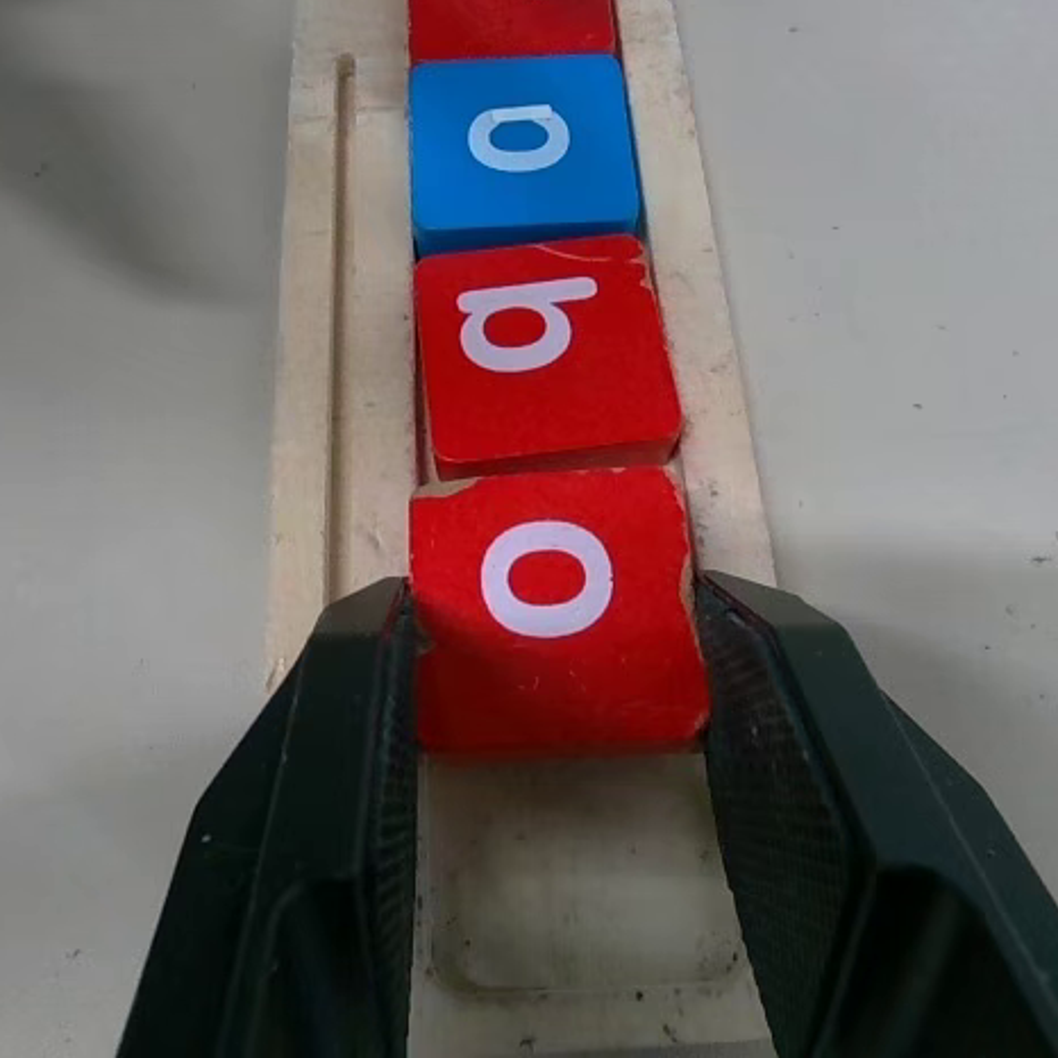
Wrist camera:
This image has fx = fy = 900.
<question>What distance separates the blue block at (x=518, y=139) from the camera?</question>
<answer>roughly 12.3 centimeters</answer>
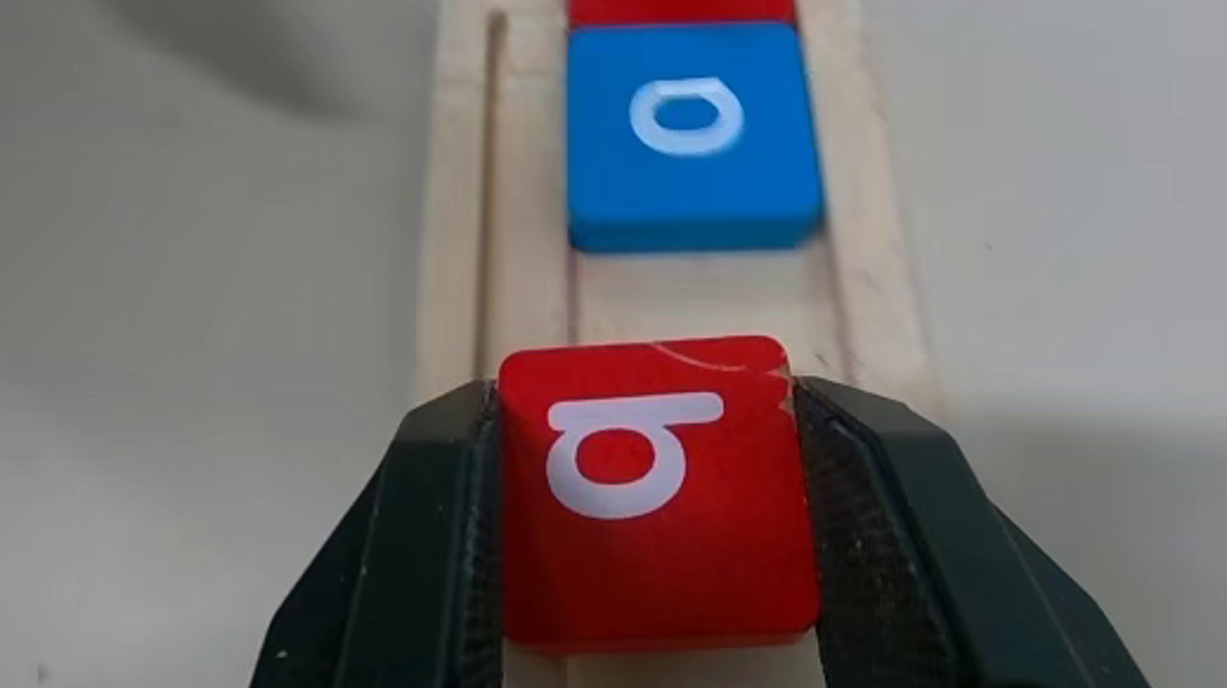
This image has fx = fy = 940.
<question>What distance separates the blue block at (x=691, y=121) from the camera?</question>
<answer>roughly 11.7 centimeters</answer>
